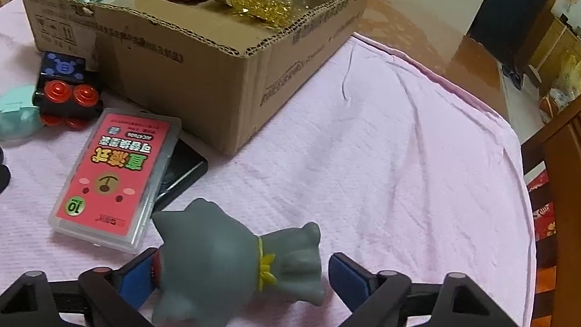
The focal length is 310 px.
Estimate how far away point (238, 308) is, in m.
0.117
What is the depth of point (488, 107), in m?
0.275
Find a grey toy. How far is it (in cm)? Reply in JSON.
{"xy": [210, 266], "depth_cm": 11.2}
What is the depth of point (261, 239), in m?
0.131
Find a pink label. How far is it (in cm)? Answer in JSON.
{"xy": [103, 196], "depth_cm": 15.6}
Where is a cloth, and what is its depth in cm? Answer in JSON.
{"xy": [404, 169], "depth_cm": 21.0}
